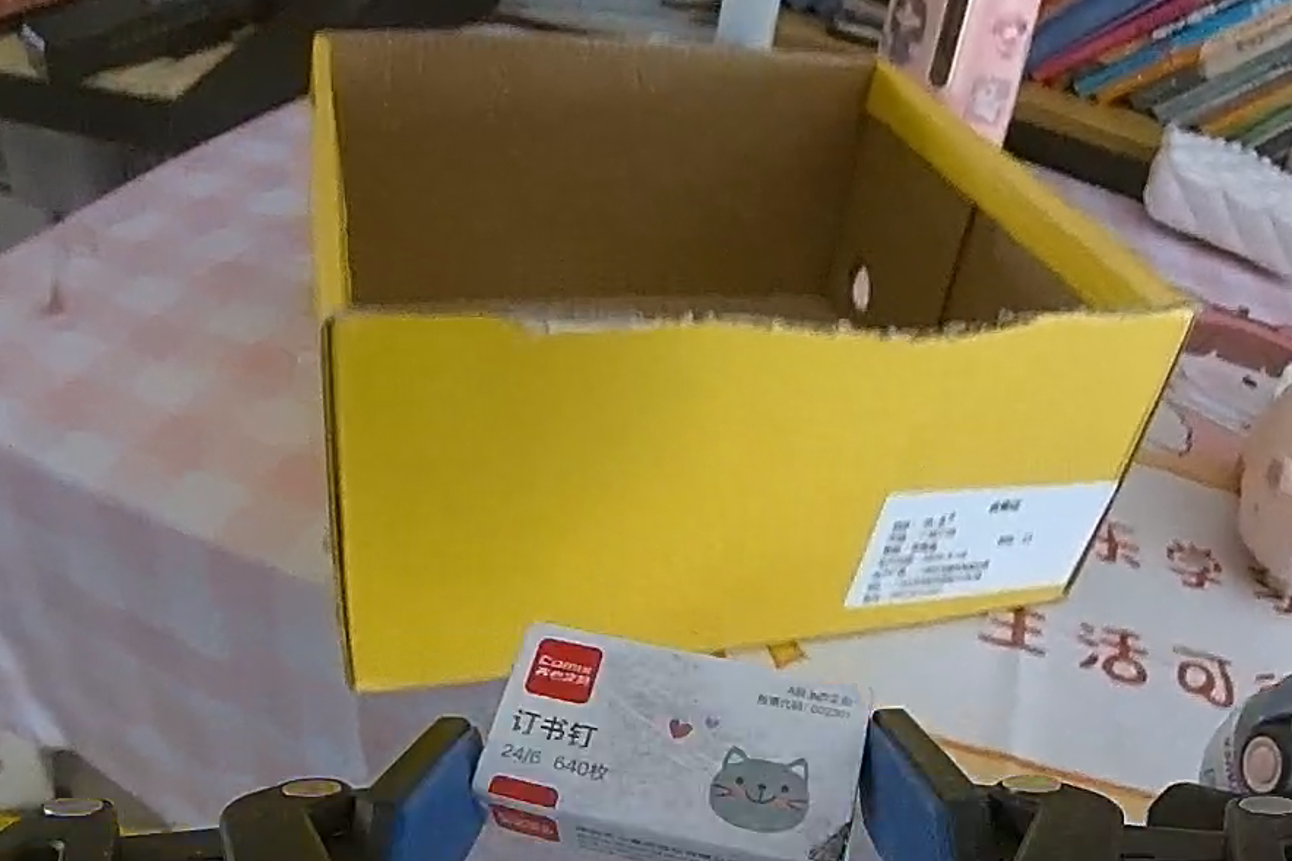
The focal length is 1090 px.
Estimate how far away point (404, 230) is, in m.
0.428
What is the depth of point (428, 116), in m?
0.400
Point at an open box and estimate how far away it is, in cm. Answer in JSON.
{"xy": [731, 472], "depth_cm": 27.4}
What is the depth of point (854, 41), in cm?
76.2
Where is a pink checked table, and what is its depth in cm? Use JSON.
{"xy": [88, 402], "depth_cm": 35.8}
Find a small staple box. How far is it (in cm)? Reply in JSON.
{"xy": [675, 781], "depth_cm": 13.7}
